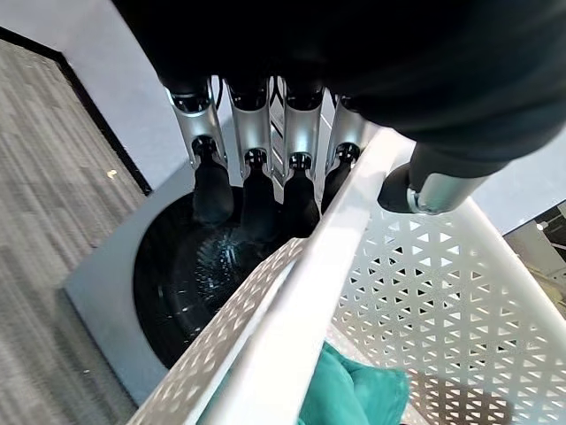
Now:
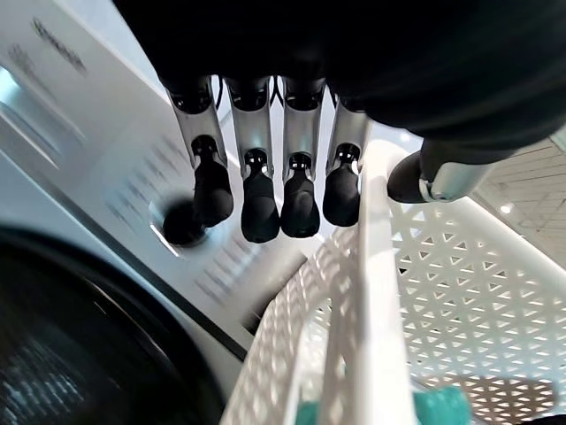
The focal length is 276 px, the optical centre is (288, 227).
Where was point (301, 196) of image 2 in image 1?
moved
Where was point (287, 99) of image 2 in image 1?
on the gripper
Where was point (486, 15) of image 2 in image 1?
on the gripper
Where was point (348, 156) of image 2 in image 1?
on the gripper
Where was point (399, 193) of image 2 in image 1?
on the gripper
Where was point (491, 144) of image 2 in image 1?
on the gripper
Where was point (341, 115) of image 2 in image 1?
on the gripper
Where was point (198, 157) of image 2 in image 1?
on the gripper
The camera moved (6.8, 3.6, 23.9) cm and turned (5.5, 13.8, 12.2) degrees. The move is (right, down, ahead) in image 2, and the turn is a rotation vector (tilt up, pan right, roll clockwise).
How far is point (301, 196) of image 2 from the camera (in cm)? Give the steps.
Match in image 1: it moved, so can't triangulate
Depth ≈ 12.5 cm
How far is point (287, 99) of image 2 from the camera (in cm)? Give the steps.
Match in image 1: it moves with the camera, so can't triangulate
Depth ≈ 10.8 cm
